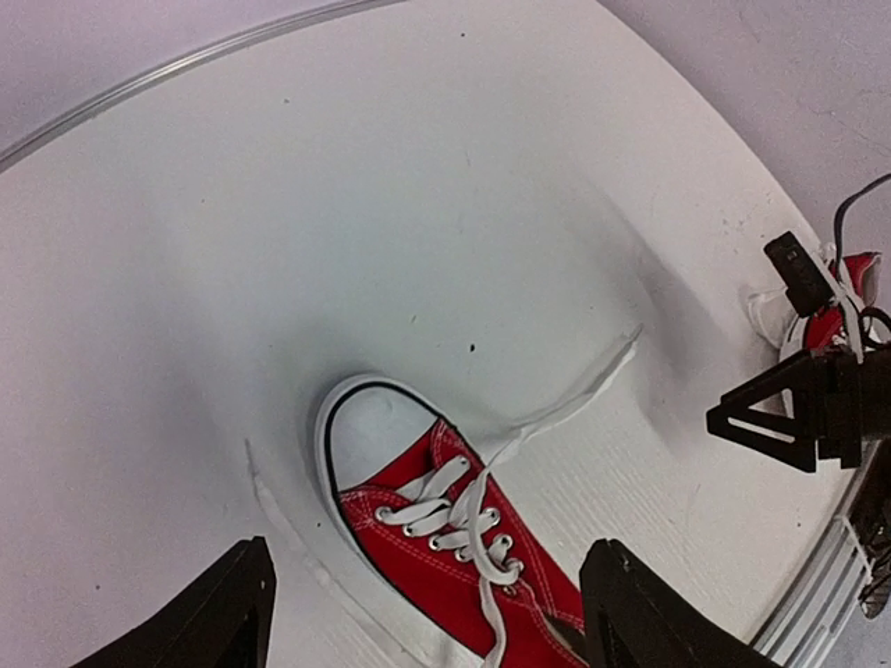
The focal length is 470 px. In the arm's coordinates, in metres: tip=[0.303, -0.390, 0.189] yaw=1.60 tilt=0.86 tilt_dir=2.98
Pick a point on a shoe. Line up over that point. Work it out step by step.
Shoe: pixel (415, 501)
Going straight down, the gripper lands at: (373, 532)
Error right in the picture: about 0.020 m
Error up in the picture: about 0.016 m
Picture right, in the arm's axes = (cos(yaw), sin(yaw)) = (cos(1.60), sin(1.60)) = (-0.029, 1.000)
Picture up, in the arm's axes = (-sin(yaw), cos(yaw)) = (-1.000, -0.029)
Move = error right * picture right + error up * picture up = 0.020 * (-0.029, 1.000) + 0.016 * (-1.000, -0.029) = (-0.017, 0.020) m
New position = tip + move = (0.303, -0.390) + (-0.017, 0.020) = (0.286, -0.370) m
Length of the move = sqrt((-0.017)^2 + 0.020^2) = 0.026 m
Already lined up (within 0.02 m)? 0.026 >= 0.02, so no
